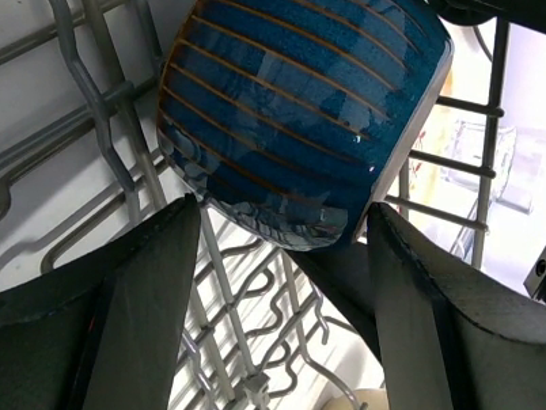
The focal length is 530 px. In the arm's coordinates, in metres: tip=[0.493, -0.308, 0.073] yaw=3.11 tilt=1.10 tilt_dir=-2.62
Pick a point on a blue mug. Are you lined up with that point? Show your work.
Blue mug: at (304, 90)
Where the gripper would land if lowered straight down: (149, 168)
Error right in the image ≈ -0.005 m (measured parallel to the ground, though from here the point appears right of the landing spot)
Error up in the image ≈ 0.038 m
Image right, in the arm's axes = (cos(yaw), sin(yaw)) = (cos(3.11), sin(3.11)) = (-1.000, 0.032)
Image up, in the arm's axes = (-sin(yaw), cos(yaw)) = (-0.032, -1.000)
Move = error right × image right + error up × image up = -0.005 × (-1.000, 0.032) + 0.038 × (-0.032, -1.000) = (0.004, -0.038) m
Target = tip + move = (0.493, -0.308) + (0.004, -0.038) = (0.497, -0.346) m
Distance to move = √(0.004² + (-0.038)²) = 0.038 m
Lined up (within 0.02 m)? 0.038 ≥ 0.02, so no
